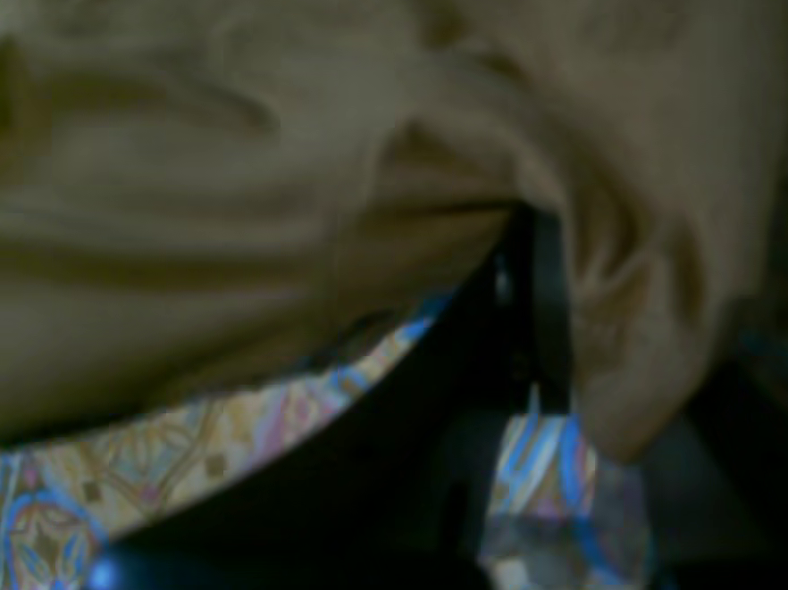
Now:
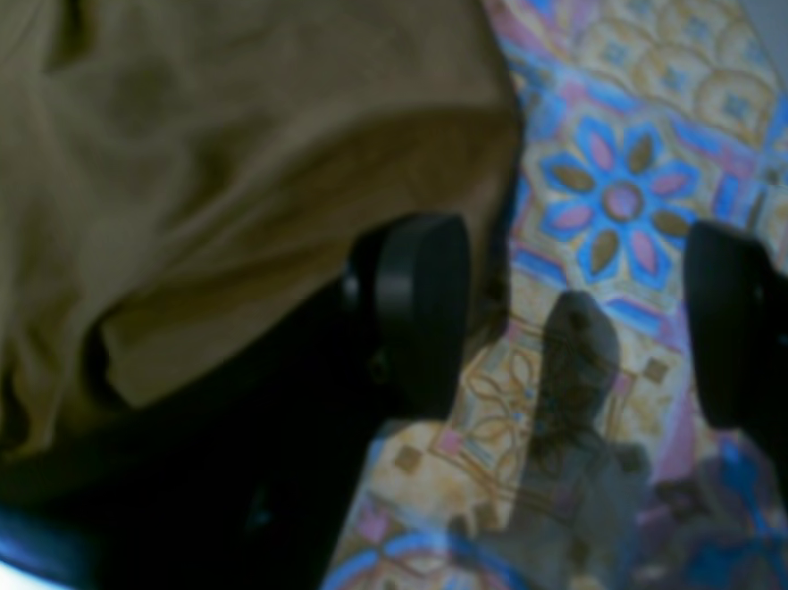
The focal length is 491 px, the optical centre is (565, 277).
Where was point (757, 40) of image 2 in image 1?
out of view
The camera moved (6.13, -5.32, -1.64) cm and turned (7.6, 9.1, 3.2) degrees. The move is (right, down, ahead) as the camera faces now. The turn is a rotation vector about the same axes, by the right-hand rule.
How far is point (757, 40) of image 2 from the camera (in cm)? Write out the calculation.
Same point in image 1: out of view, so can't triangulate
Depth ≈ 19.9 cm
